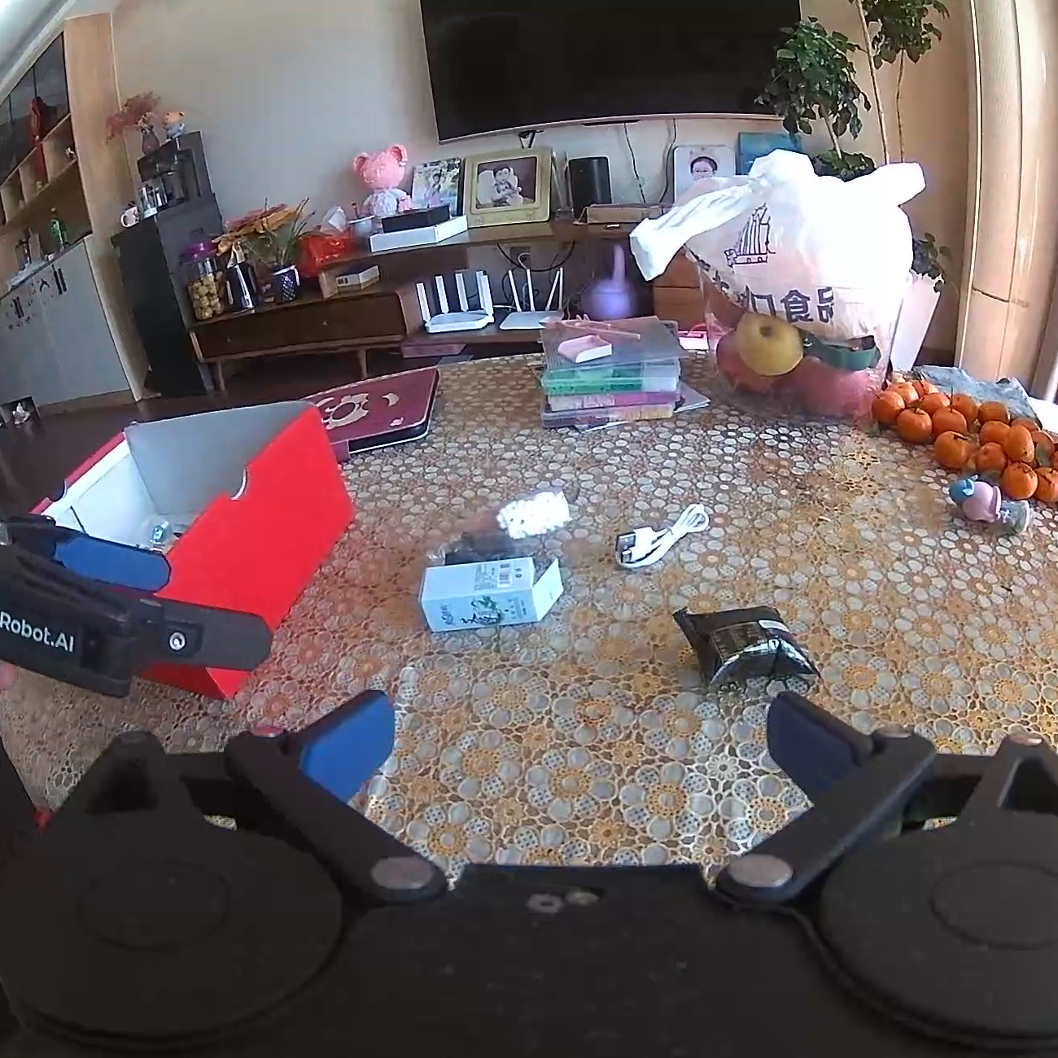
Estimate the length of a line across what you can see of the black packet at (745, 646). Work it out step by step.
Actual size ≈ 3.8 cm
Endpoints: (741, 608), (749, 677)
Size in pixels = sqrt((749 - 741)^2 + (677 - 608)^2) = 69 px
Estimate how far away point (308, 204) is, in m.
1.980
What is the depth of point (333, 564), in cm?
44.7
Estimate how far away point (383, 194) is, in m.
1.843
